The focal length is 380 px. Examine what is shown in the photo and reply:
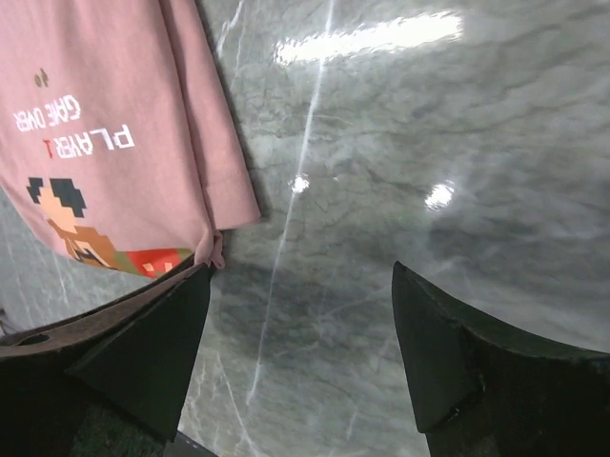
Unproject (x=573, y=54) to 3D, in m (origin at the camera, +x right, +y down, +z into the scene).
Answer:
(0.078, -0.052, 0.111)

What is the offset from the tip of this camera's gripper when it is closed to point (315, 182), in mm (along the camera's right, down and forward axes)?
(7, -40, 31)

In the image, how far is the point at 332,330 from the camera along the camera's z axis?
0.21 metres

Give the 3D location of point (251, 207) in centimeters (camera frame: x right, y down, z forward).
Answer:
(-3.3, -1.1, 20.3)

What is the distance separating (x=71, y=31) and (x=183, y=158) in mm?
88

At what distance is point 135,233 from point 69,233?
0.09 m

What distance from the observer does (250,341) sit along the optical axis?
262 millimetres

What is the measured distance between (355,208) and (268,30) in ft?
0.29

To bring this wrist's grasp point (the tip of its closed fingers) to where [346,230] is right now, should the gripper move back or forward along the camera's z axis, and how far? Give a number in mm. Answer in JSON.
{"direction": "forward", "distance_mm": 32}

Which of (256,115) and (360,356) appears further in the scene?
(360,356)

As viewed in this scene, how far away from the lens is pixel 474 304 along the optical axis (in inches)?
6.25

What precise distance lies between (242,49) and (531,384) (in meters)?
0.17

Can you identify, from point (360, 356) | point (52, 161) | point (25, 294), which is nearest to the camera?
point (360, 356)

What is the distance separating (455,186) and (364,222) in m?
0.04

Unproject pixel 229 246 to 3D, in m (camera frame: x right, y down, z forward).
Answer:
(-0.053, 0.012, 0.236)

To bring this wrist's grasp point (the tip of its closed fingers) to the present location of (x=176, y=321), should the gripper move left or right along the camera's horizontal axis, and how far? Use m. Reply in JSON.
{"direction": "left", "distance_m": 0.036}

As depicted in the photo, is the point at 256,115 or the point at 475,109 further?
the point at 256,115

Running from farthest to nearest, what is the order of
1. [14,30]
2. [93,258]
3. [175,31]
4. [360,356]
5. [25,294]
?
1. [25,294]
2. [93,258]
3. [14,30]
4. [360,356]
5. [175,31]

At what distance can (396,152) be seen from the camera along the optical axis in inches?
6.01

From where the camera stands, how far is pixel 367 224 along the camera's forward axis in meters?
0.17

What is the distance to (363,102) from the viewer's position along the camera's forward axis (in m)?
0.15

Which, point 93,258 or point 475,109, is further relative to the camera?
point 93,258

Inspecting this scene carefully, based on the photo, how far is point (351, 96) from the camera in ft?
0.51

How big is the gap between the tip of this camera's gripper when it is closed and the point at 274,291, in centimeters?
8.3

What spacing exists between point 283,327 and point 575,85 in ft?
0.63

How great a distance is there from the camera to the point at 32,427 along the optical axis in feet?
0.20

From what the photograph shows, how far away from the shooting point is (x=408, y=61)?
13.7 centimetres
